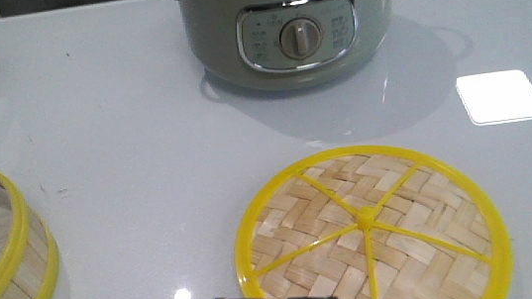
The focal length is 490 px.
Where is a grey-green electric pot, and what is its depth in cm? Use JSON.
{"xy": [262, 32], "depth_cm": 47.8}
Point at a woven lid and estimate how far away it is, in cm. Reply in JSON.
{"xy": [380, 229], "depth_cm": 38.2}
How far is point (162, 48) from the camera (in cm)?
65.6
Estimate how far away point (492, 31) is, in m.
0.59
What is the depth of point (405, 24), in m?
0.62
